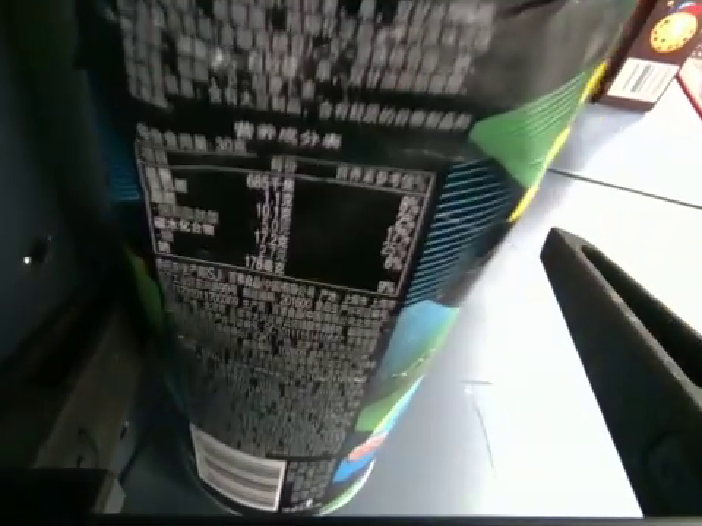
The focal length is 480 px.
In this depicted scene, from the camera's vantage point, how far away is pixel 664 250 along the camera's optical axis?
11.03 inches

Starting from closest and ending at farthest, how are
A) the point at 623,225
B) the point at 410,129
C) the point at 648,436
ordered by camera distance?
the point at 410,129 → the point at 648,436 → the point at 623,225

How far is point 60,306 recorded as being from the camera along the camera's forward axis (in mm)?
86

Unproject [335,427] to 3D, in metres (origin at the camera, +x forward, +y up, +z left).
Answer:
(0.099, -0.034, 0.003)

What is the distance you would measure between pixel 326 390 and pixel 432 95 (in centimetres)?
5.8

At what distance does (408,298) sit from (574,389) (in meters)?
0.171

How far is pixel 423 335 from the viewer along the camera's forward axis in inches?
3.20

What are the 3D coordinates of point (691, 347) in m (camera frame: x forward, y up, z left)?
(0.088, -0.015, -0.060)

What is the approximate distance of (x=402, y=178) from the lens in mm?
57

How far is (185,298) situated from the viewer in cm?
7.5

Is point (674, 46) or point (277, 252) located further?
point (674, 46)

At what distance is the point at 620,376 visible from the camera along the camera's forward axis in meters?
0.094

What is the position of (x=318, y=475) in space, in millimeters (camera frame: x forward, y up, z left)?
(116, -52, 8)

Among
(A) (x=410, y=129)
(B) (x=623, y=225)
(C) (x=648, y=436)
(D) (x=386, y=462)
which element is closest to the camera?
(A) (x=410, y=129)

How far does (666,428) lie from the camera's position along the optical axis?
3.26 inches

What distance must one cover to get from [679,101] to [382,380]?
45.9 cm

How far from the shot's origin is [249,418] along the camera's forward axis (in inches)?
3.82

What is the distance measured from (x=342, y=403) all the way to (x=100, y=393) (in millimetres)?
45

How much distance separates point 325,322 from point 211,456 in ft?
0.210

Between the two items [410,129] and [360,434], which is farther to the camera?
[360,434]

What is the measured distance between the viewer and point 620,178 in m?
0.321

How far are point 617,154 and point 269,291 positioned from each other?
34.5 centimetres
